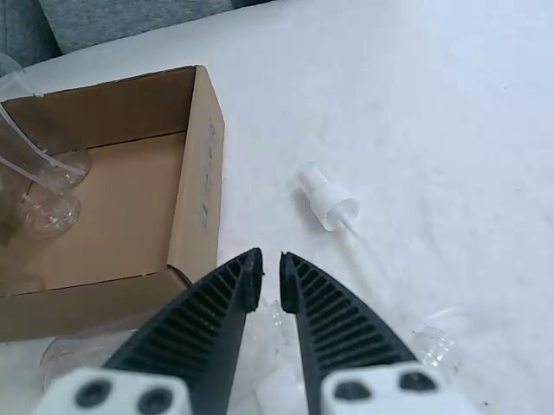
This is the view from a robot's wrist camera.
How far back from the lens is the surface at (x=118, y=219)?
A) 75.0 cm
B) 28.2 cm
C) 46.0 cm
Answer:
B) 28.2 cm
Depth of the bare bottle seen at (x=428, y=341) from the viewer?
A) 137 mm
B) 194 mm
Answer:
B) 194 mm
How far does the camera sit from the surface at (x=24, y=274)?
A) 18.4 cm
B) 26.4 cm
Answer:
B) 26.4 cm
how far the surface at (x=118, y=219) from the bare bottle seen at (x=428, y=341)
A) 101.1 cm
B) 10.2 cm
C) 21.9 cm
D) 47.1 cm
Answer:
C) 21.9 cm
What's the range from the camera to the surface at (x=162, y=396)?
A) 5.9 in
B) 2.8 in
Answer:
B) 2.8 in
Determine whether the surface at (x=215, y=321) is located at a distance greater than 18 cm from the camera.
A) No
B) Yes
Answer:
A) No
